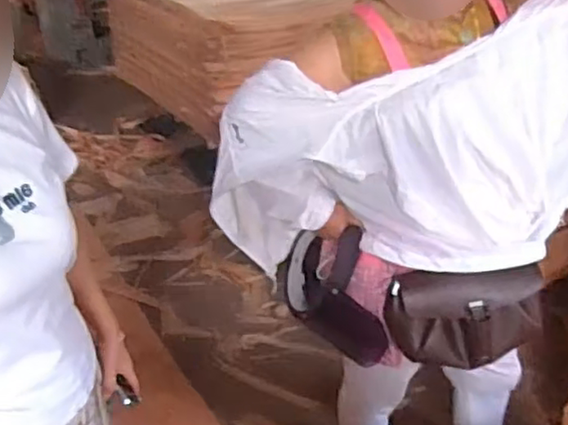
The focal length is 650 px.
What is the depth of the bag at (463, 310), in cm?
112.2
